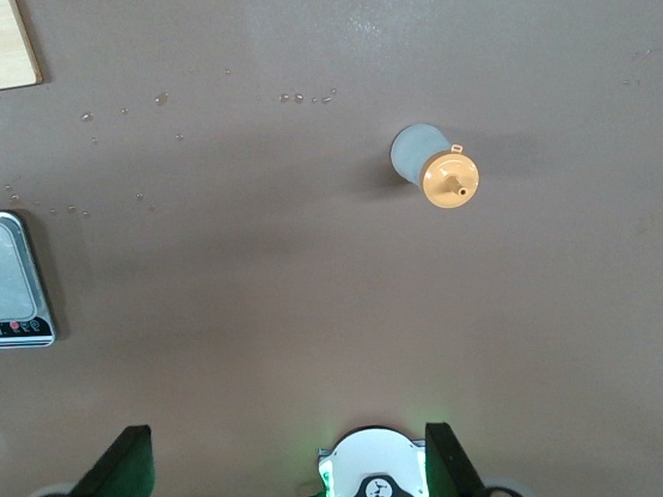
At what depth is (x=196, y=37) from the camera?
535mm

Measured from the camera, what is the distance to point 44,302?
0.632 metres

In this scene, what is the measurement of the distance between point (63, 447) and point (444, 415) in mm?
640

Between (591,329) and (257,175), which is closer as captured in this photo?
(257,175)

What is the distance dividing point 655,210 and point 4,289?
0.880 m

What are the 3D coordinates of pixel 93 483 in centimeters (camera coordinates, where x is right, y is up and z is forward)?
(-5.9, -5.9, 11.2)

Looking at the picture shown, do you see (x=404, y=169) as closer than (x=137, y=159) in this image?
Yes

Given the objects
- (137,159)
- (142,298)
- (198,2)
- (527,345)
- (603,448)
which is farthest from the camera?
(603,448)

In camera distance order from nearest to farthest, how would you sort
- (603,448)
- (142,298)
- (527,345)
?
(142,298), (527,345), (603,448)

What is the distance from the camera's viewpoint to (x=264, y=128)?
22.64 inches

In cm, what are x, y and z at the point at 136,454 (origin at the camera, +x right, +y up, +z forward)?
(-5.8, -6.1, 13.3)

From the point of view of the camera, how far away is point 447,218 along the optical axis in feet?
2.045

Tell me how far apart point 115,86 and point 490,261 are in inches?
21.07

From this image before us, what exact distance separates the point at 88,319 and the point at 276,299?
0.280m

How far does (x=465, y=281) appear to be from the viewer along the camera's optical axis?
0.659 metres

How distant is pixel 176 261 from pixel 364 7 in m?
0.400

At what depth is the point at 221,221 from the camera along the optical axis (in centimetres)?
61.7

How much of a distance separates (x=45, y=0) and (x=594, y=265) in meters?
0.769

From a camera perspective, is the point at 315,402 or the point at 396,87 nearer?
the point at 396,87

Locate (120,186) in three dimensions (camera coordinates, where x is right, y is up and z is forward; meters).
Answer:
(-0.276, 0.080, 0.597)

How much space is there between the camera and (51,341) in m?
0.654

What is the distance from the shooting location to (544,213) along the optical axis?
62.4cm

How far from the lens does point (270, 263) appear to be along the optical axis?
0.641 meters
